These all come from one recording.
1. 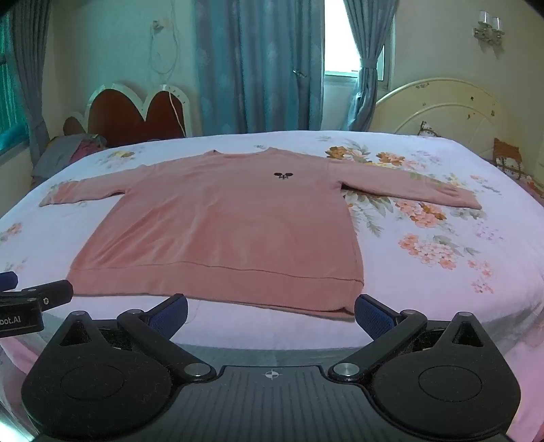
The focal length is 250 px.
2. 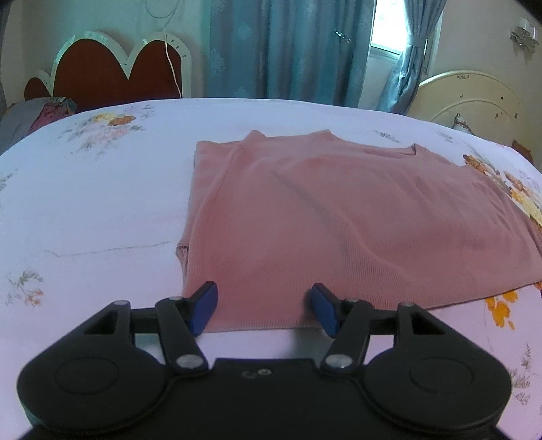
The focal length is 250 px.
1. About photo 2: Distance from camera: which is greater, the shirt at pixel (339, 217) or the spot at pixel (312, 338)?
the shirt at pixel (339, 217)
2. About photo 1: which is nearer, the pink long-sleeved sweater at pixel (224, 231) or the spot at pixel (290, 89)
The pink long-sleeved sweater at pixel (224, 231) is closer to the camera.
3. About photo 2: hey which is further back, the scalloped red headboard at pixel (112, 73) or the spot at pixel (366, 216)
The scalloped red headboard at pixel (112, 73), it's more distant.
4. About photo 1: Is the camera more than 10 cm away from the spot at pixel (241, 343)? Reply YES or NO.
YES.
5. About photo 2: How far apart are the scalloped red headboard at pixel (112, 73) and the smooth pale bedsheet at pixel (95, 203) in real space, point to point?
That's roughly 144 cm.
